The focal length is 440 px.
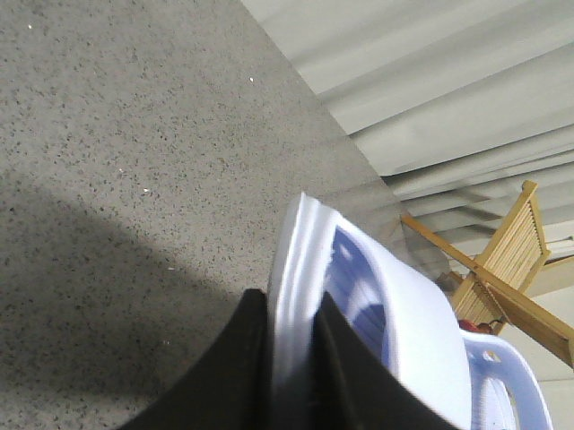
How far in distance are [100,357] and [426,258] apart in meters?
0.986

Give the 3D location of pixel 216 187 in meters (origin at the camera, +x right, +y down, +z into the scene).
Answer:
(-0.066, -0.009, 0.411)

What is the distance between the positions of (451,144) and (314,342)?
0.816m

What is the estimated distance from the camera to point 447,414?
0.412ft

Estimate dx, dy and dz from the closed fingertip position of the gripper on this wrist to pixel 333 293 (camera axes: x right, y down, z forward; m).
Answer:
(0.015, -0.003, 0.023)

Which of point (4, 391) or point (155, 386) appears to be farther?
point (155, 386)

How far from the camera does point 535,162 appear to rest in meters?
0.930

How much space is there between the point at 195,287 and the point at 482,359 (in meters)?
0.214

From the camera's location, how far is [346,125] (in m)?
0.783

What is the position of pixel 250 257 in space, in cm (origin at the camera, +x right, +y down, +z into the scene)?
(-3.6, 5.9, 43.4)

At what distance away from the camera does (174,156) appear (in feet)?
1.213

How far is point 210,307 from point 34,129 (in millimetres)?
185

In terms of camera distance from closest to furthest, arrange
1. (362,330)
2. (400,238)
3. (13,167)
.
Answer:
1. (362,330)
2. (13,167)
3. (400,238)

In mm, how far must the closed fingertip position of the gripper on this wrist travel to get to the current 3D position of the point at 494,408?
166

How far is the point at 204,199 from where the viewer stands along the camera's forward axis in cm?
39.2

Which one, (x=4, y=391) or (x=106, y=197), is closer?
(x=4, y=391)

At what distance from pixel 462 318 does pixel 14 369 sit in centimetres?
85.8

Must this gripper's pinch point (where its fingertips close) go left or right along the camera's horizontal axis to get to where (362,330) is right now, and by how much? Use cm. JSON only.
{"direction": "right", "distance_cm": 2.4}

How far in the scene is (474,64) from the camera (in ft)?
2.151

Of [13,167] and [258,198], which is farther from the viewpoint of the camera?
[258,198]

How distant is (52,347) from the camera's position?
0.244 metres

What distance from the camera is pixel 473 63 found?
2.149 ft

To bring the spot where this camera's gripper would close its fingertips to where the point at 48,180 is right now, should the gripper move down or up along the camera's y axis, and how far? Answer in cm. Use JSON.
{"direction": "up", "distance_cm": 4.3}

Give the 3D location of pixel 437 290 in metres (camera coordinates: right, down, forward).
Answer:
(0.053, 0.033, 0.156)

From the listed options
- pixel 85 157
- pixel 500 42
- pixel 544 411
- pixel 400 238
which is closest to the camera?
pixel 544 411

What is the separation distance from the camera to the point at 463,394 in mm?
135

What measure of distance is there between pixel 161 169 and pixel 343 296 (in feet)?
0.816
